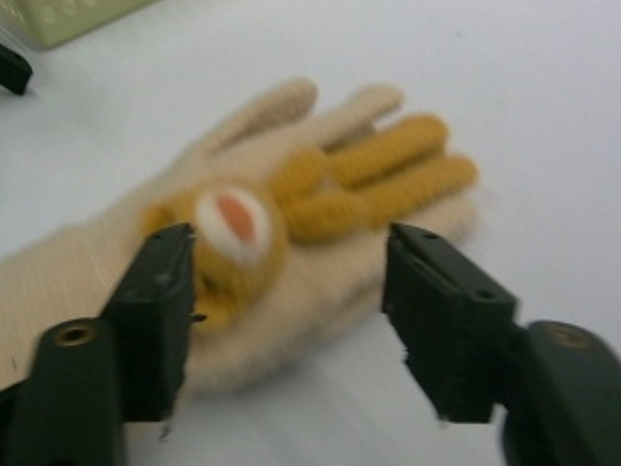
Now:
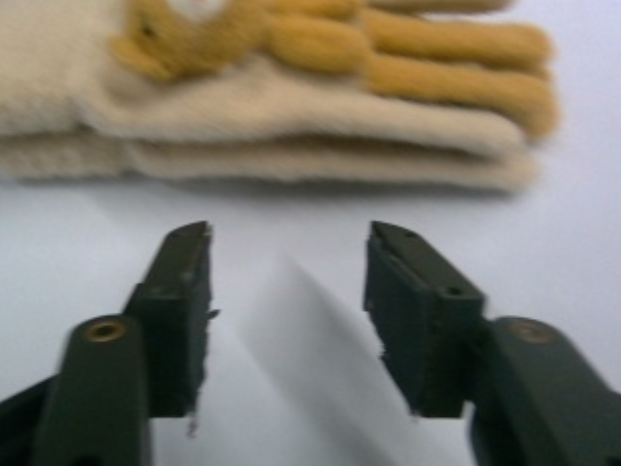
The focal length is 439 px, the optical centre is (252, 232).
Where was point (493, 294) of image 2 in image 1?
hidden
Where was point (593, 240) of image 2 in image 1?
hidden
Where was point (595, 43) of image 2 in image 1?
[516, 130]
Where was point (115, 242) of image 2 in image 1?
hidden
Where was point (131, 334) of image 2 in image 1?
on the gripper
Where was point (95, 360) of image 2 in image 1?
on the gripper
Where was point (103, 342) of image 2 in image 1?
on the gripper
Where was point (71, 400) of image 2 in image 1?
on the gripper
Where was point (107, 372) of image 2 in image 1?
on the gripper
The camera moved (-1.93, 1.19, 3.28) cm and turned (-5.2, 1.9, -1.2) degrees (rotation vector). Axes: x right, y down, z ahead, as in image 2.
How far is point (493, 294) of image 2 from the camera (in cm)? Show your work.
Same point in image 1: hidden, so can't triangulate
Depth: about 12.6 cm
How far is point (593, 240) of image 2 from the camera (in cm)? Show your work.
Same point in image 1: hidden, so can't triangulate
Depth: about 13.4 cm
